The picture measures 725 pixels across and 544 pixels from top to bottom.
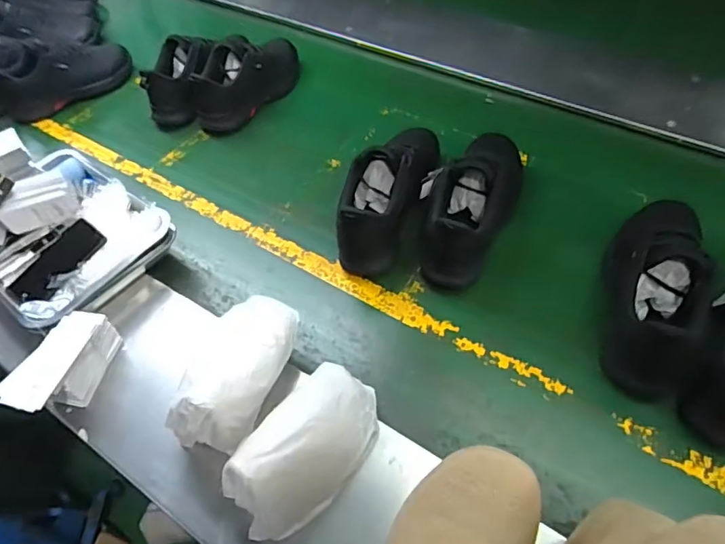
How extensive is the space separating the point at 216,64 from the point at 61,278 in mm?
549

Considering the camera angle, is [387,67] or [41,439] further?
[41,439]

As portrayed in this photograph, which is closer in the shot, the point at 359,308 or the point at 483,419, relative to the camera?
the point at 483,419

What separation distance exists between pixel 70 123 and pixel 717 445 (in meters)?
1.337

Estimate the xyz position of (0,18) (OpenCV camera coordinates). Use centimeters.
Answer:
(-88.8, -62.1, 129.6)

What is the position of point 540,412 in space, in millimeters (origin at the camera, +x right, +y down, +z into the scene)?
(242, 191, 718)

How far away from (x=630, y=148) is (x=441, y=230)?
1.672 ft

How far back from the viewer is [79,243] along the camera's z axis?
845 millimetres

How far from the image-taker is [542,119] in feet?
3.638

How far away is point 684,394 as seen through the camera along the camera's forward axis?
690 millimetres

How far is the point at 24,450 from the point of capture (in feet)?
4.681

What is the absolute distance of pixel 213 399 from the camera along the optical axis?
1.947 feet

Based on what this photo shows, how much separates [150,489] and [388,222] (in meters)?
0.484

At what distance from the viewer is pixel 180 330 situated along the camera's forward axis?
78.5 cm

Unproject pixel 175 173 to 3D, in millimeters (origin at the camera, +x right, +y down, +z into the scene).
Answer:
(-385, -203, 1089)

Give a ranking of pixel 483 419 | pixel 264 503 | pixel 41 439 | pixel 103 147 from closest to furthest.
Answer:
pixel 264 503, pixel 483 419, pixel 103 147, pixel 41 439

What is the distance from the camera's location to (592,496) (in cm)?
65.9

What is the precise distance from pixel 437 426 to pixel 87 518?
947mm

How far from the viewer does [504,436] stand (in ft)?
2.269

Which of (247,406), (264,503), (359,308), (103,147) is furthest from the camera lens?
(103,147)

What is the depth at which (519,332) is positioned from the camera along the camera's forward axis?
813mm

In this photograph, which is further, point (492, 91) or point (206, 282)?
point (492, 91)

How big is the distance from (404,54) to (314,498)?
102.4 centimetres
